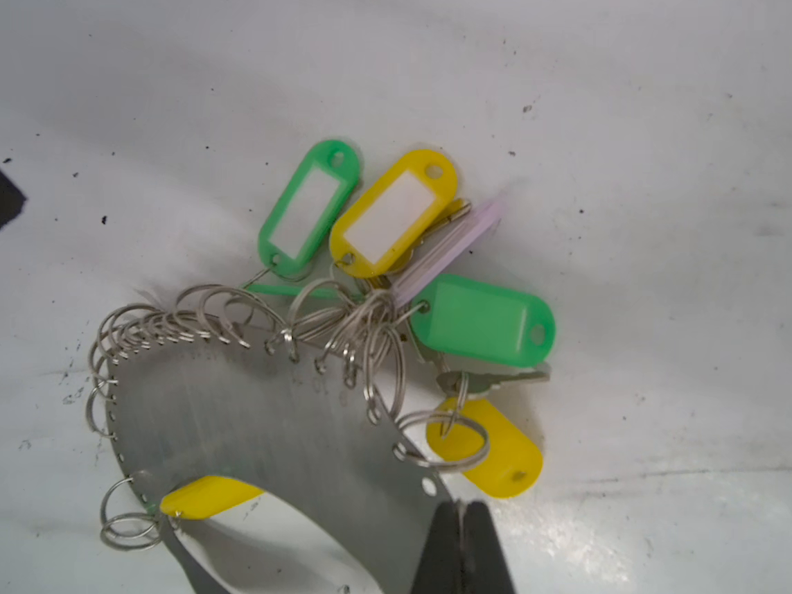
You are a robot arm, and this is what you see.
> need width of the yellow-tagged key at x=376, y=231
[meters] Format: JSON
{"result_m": 0.022}
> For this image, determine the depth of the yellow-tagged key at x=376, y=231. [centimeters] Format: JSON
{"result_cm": 15.1}
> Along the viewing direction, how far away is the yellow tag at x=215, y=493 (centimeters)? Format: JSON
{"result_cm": 15.3}
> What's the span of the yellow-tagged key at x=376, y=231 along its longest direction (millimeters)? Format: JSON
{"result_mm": 48}
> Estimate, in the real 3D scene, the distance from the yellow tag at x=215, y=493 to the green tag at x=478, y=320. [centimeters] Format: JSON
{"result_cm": 10.3}
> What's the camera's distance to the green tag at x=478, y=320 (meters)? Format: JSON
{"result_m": 0.141}
